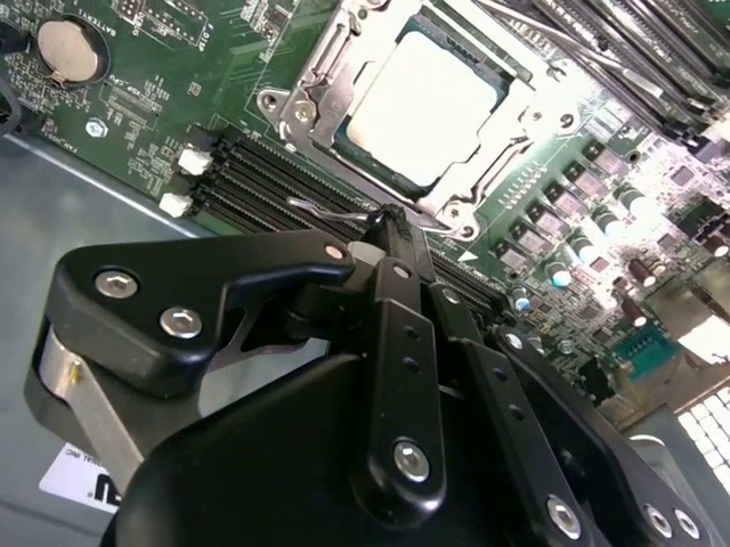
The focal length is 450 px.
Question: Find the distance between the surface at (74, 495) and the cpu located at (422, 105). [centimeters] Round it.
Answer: 15 cm.

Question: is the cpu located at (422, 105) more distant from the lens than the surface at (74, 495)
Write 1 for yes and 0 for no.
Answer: 1

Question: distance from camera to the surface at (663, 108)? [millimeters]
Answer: 160 mm.

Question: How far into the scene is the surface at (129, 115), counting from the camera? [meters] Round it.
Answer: 0.17 m.

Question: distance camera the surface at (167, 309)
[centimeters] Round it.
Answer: 8 cm.

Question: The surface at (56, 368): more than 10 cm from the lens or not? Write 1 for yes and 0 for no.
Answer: 0

